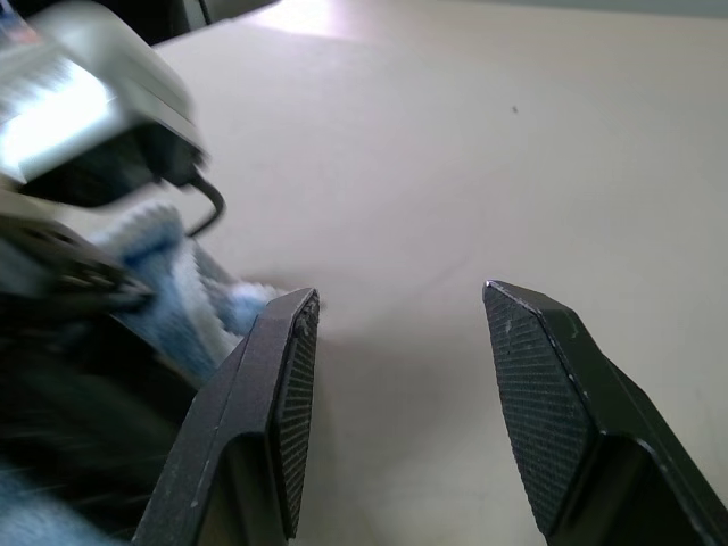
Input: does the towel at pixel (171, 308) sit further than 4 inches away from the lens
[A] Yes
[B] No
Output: [A] Yes
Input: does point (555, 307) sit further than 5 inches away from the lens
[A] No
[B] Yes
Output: [A] No
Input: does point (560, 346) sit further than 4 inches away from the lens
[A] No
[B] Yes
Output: [A] No
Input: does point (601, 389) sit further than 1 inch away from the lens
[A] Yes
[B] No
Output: [A] Yes
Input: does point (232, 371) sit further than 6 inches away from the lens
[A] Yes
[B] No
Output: [B] No
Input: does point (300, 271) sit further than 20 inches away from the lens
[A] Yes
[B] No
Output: [B] No
